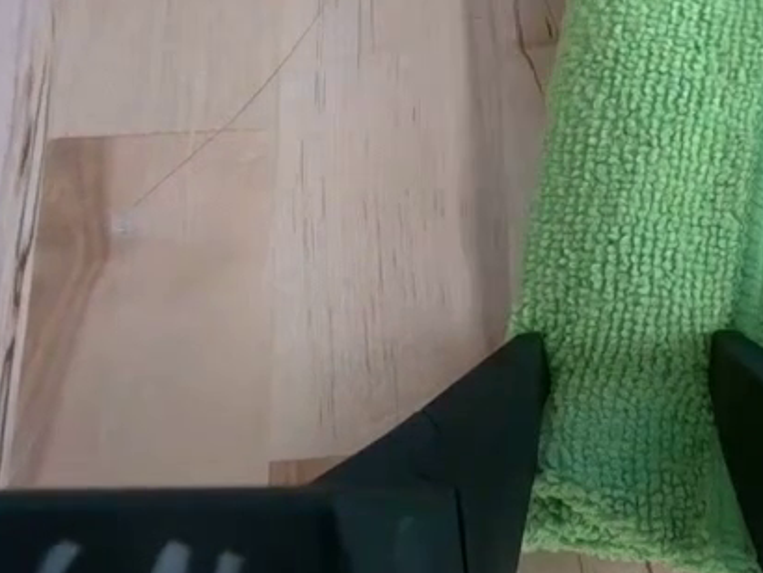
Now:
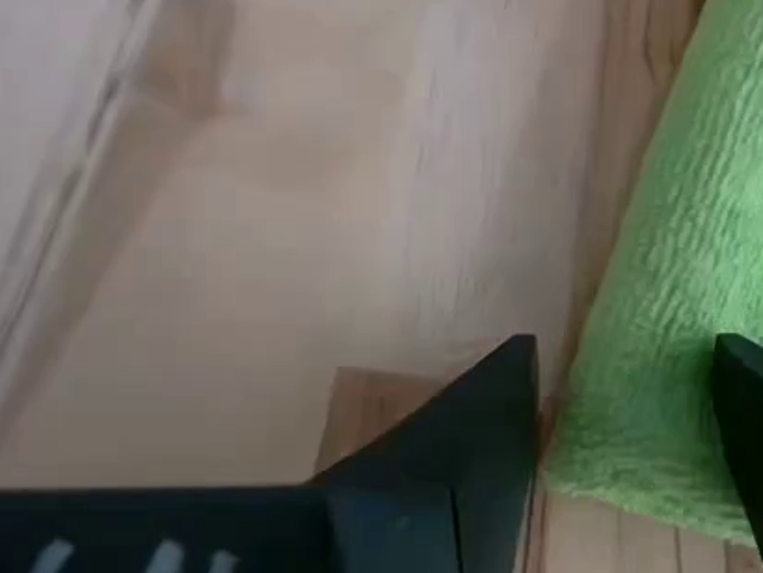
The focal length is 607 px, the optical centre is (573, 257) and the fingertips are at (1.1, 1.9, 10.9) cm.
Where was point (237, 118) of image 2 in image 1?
[131, 250]
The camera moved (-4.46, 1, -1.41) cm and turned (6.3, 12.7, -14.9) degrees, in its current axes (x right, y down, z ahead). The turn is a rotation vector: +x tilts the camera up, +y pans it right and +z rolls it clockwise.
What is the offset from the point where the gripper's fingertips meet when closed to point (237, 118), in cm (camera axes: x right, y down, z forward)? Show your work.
Same point in image 1: (131, 250)
Lens distortion: small
Without the rotation = (131, 250) rotated by (-6.3, -12.7, 14.9) degrees = (-101, 164)
Parallax in x = -101 - 237 = -338 px
Pixels from centre = -101 - 573 = -674 px
Depth = (focal length * move right - pixels from centre * move ahead) / parallax = (607 * (-4.46) - (-674) * (-1.41)) / (-338) = (-2707.22 - 950.34) / (-338) = -3657.56 / (-338) = 10.8 cm
Right of the camera = (x - centre x) * depth / focal length = (237 - 573) * 10.8 / 607 = -6.0 cm
Down from the camera = (y - centre y) * depth / focal length = (118 - 257) * 10.8 / 607 = -2.5 cm
From the fingertips = (right, down, depth) - fingertips = (-6.0, -2.5, 10.8) - (1.1, 1.9, 10.9) = (-7.1, -4.4, -0.1) cm
If I closed now, would that point be between the fingertips? no
